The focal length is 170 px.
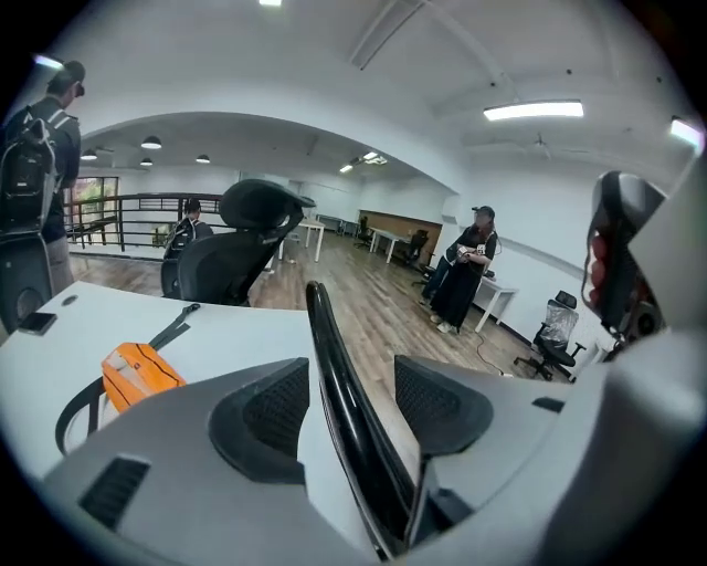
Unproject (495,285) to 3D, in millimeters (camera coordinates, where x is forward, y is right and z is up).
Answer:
(1830, 1891, -105)

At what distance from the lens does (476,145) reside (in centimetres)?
227.7

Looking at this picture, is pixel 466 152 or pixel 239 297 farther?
pixel 466 152

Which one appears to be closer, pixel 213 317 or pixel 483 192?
pixel 213 317

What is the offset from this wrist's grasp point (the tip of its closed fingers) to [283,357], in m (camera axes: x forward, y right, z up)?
(0.182, -0.145, -0.102)

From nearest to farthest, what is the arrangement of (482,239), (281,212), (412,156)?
(281,212), (482,239), (412,156)

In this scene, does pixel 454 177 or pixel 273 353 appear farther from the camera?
pixel 454 177

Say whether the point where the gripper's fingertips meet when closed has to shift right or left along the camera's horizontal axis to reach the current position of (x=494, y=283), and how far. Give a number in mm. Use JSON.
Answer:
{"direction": "right", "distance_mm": 1909}

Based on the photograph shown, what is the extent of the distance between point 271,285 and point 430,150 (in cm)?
345.4

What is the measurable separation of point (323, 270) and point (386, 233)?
2791 mm

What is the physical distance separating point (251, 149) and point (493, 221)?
21.492ft

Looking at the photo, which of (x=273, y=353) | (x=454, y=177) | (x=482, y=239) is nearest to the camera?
(x=273, y=353)

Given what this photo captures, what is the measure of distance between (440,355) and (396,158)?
9.428 feet

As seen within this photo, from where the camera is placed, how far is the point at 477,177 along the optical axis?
8.758 feet

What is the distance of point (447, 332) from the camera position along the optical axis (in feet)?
6.267

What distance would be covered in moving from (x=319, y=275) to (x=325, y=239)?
3.296 metres

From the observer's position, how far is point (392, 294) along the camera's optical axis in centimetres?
265.1

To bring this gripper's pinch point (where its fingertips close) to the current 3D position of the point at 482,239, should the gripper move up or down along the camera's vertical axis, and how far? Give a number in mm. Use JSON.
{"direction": "up", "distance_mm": 467}

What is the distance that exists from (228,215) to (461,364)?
2004mm

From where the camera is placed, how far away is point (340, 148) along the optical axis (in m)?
4.746

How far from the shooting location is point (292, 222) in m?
0.453

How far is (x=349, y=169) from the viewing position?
5.210 metres

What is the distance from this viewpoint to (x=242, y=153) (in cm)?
406.6

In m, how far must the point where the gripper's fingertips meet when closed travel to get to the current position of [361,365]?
1.270

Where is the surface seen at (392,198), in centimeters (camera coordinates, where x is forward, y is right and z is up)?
(535.0, 134.5, 275.0)

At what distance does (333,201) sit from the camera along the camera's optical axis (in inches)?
226.32

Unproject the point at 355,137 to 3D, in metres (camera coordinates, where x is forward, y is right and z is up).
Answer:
(1.993, 0.021, 2.037)
